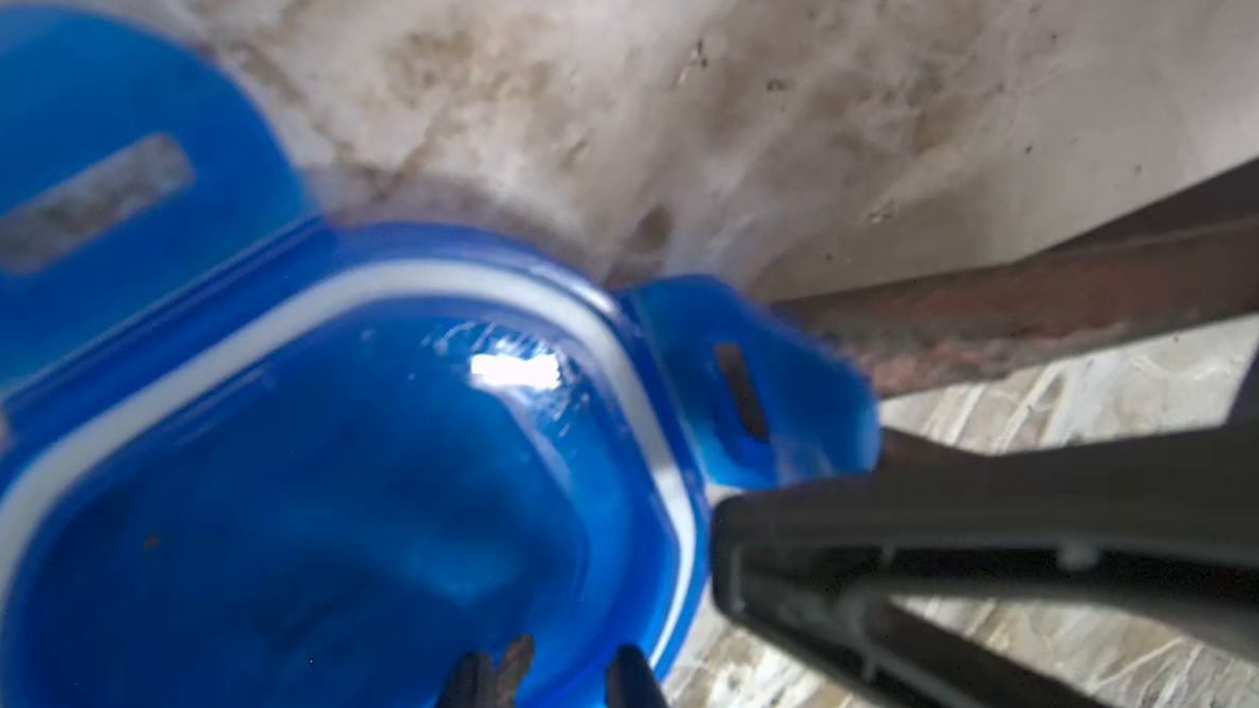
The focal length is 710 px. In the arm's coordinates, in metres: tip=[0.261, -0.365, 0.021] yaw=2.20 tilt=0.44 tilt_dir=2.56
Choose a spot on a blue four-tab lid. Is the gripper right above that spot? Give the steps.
Blue four-tab lid: pixel (297, 554)
Going straight down, the gripper lands at: (549, 670)
Offset right in the image ~ -0.030 m
Offset up in the image ~ 0.025 m
Image right, in the arm's axes = (cos(yaw), sin(yaw)) = (cos(2.20), sin(2.20)) = (-0.589, 0.808)
Image up, in the arm's axes = (-sin(yaw), cos(yaw)) = (-0.808, -0.589)
Move = offset right * image right + offset up * image up = -0.030 * (-0.589, 0.808) + 0.025 * (-0.808, -0.589) = (-0.003, -0.039) m
New position = tip + move = (0.261, -0.365) + (-0.003, -0.039) = (0.258, -0.404) m
Length of the move = sqrt((-0.003)**2 + (-0.039)**2) = 0.039 m
Lined up (within 0.02 m)? 0.039 >= 0.02, so no
